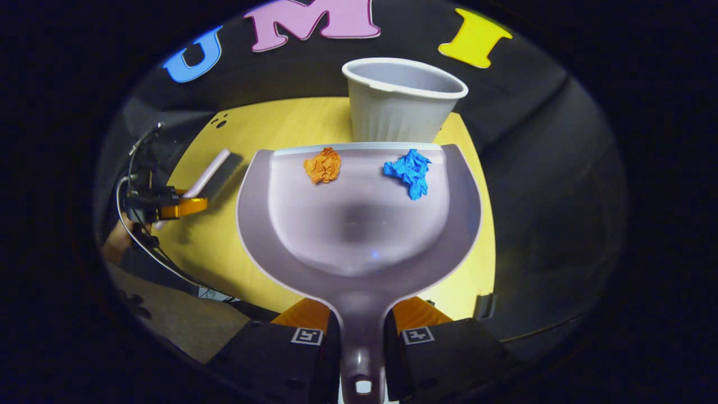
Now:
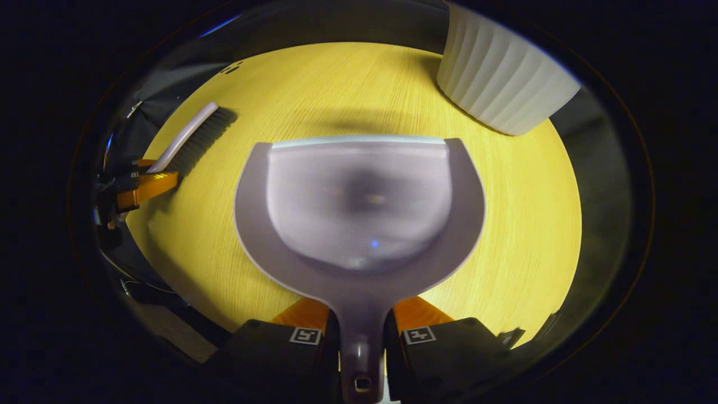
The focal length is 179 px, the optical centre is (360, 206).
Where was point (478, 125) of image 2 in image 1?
hidden
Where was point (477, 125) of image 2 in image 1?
hidden
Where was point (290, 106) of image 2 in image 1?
hidden
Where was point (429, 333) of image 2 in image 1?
on the gripper
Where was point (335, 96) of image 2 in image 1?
hidden
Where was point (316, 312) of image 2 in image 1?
on the gripper
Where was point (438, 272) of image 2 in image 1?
on the gripper
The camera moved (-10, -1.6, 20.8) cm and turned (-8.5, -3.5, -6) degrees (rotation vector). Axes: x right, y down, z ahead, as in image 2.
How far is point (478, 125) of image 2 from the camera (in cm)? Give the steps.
Same point in image 1: hidden, so can't triangulate
Estimated depth ≈ 21.2 cm
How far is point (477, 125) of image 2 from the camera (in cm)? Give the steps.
Same point in image 1: hidden, so can't triangulate
Estimated depth ≈ 21.2 cm
